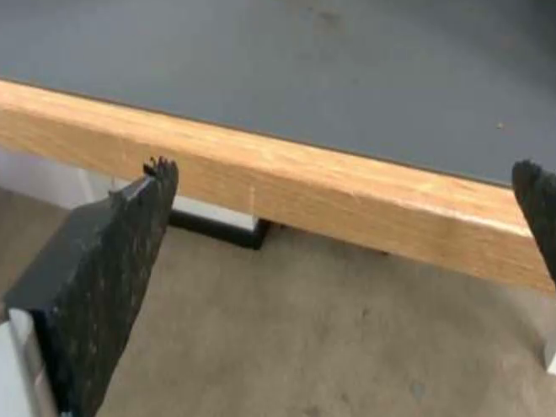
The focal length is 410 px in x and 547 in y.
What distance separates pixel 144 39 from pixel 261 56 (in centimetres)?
8.4

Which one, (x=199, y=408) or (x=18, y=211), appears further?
(x=18, y=211)

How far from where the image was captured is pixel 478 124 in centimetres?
19.5

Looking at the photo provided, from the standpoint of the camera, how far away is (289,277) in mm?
1205

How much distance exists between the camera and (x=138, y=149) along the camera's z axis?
0.207 meters

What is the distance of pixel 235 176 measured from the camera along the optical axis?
19.3cm

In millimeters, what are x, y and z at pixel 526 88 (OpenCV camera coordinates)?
(138, -50, 213)

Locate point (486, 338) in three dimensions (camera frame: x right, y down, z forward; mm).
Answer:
(542, 253, 1035)

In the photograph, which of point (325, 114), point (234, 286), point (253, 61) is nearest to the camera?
point (325, 114)

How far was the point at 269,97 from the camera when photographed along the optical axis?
22.3 centimetres

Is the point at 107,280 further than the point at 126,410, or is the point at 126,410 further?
the point at 126,410

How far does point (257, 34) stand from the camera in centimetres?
27.4

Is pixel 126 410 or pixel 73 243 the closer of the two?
pixel 73 243

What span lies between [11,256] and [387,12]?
4.465 feet

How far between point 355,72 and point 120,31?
0.165m

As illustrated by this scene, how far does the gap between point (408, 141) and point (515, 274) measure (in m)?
0.064

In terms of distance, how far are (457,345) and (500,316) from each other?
0.157 metres

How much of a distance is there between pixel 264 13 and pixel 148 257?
0.222m

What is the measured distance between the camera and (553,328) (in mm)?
1034

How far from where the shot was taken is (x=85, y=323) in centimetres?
8.3

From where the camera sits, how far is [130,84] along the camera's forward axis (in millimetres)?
240

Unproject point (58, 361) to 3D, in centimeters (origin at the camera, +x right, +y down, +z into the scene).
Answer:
(-3.8, 2.0, 7.6)

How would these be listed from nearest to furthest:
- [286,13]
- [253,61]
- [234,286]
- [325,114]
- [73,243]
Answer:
[73,243], [325,114], [253,61], [286,13], [234,286]
